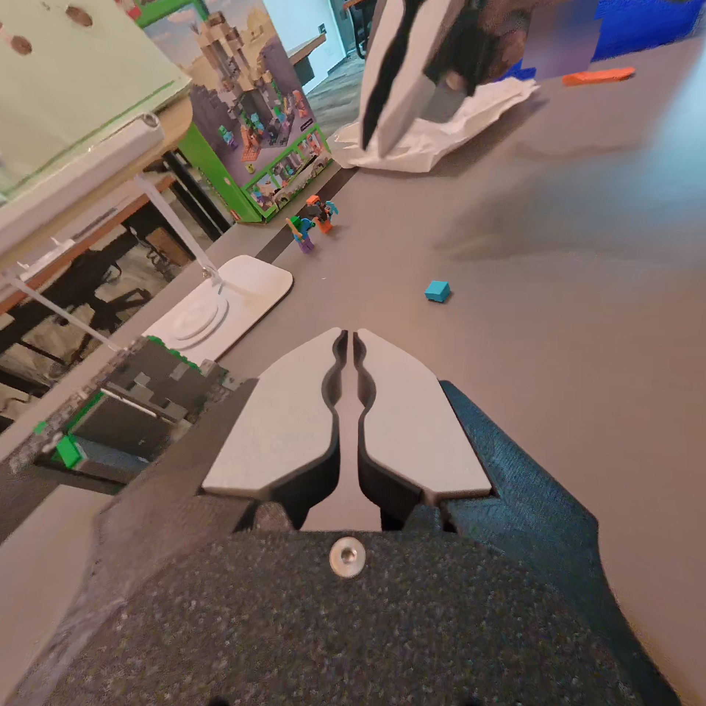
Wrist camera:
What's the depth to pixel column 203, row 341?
around 33.3 cm
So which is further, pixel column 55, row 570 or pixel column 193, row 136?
pixel column 193, row 136
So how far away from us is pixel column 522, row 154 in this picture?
around 32.2 cm
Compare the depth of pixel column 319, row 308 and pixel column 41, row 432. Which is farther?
pixel column 319, row 308
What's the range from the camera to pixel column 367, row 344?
around 11.3 cm
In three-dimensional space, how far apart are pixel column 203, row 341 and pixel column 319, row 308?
around 14.2 cm
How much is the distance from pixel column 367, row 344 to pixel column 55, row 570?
around 31.0 cm
